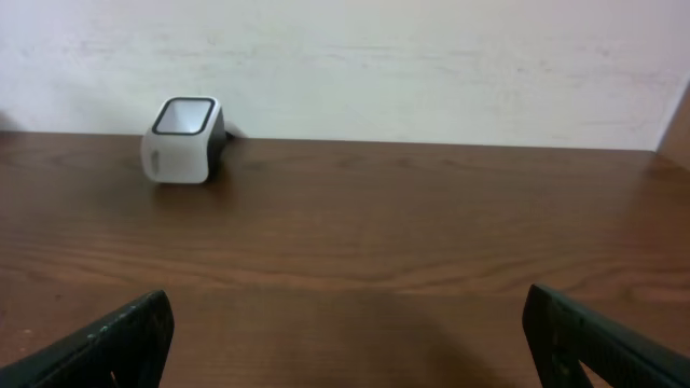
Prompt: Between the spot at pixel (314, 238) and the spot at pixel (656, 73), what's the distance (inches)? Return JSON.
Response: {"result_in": 22.7}

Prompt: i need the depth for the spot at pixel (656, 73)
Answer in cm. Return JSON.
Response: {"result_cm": 52.7}

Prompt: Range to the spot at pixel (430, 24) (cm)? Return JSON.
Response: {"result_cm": 50.1}

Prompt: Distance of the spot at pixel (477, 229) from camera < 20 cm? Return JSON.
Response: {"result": false}

